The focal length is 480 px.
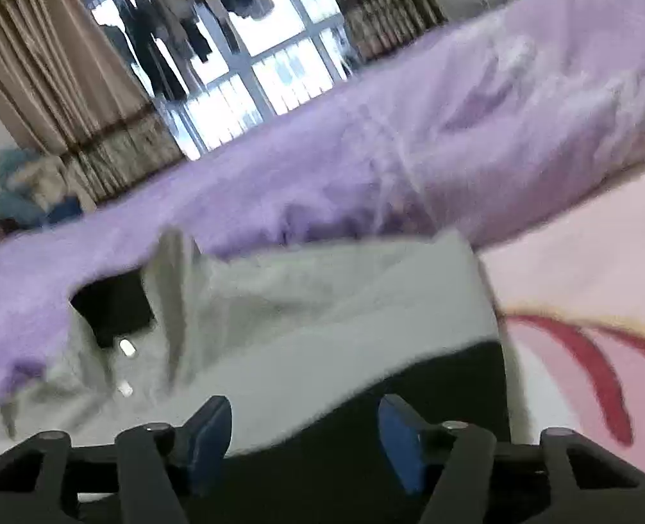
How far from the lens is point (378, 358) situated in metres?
0.275

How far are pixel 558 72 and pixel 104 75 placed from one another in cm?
222.4

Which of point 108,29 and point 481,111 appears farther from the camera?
point 108,29

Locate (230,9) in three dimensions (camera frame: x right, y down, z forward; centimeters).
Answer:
(-58.9, -168.3, 280.8)

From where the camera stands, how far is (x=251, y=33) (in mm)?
3309

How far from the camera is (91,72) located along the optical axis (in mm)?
2056

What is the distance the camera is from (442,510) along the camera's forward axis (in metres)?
0.063

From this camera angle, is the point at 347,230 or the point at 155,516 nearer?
the point at 155,516

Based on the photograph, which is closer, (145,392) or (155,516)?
(155,516)

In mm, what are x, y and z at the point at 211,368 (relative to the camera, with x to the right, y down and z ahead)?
(-85, 81, 354)

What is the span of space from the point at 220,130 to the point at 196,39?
80.3 cm

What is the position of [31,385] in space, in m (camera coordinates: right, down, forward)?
(-0.328, 0.134, 0.453)

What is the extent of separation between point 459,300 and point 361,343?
0.067 meters

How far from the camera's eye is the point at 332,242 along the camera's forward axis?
0.386m

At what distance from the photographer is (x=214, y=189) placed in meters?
0.582

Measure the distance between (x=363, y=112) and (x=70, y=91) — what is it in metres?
2.120

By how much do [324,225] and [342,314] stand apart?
8.6 centimetres

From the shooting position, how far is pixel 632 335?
21.2cm

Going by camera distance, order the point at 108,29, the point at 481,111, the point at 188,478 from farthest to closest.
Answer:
1. the point at 108,29
2. the point at 481,111
3. the point at 188,478

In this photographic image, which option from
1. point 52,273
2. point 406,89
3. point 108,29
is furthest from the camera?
point 108,29

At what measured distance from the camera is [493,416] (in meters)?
0.200

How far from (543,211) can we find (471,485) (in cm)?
31.0

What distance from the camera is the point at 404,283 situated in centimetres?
32.7
